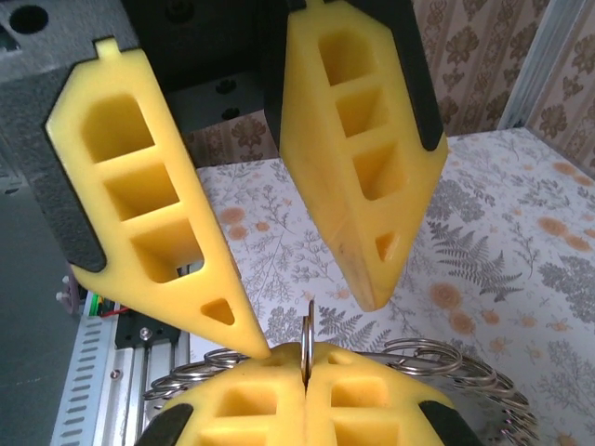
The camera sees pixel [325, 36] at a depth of 0.07 meters.
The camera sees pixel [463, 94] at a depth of 0.77 meters.
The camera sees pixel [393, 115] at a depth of 0.08 meters.
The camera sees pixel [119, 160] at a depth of 0.06 meters.
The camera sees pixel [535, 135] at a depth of 0.75 meters.
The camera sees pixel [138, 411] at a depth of 0.37 meters.
